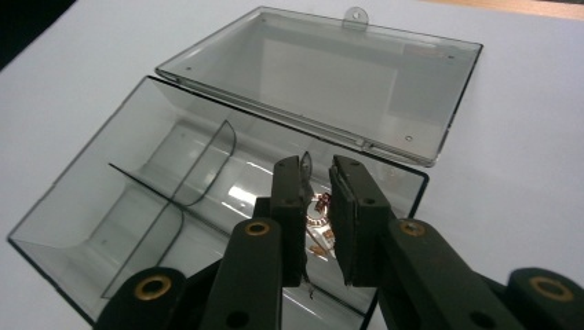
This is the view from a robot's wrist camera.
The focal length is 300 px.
Point 340,315 appears at a camera distance of 14.7 cm.
The actual distance between point 340,315 and point 273,46 is close to 20.3 cm.
From the lens, point 241,142 is about 20.3 cm away.
